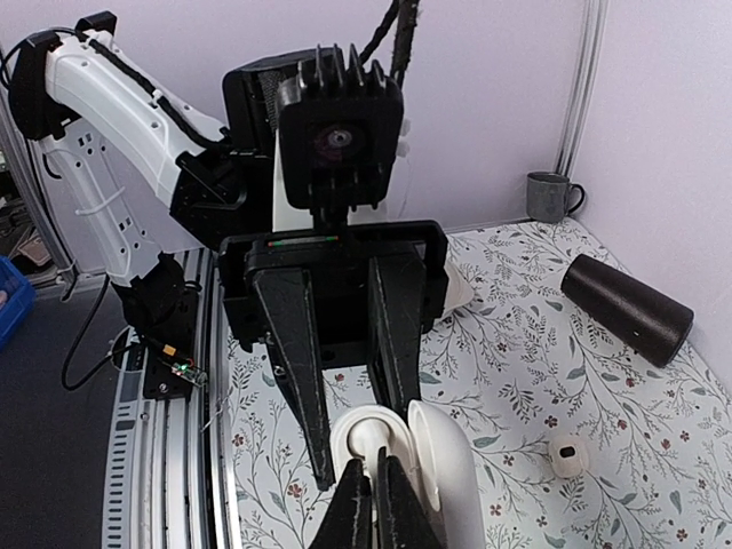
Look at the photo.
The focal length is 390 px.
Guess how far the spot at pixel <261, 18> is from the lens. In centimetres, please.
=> 46.2
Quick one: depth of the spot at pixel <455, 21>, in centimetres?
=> 52.3
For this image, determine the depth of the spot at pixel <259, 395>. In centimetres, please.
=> 45.9
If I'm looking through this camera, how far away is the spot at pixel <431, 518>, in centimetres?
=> 8.8
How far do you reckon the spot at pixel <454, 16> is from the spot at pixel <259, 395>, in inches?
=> 24.6
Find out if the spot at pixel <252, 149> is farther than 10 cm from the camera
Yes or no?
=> yes
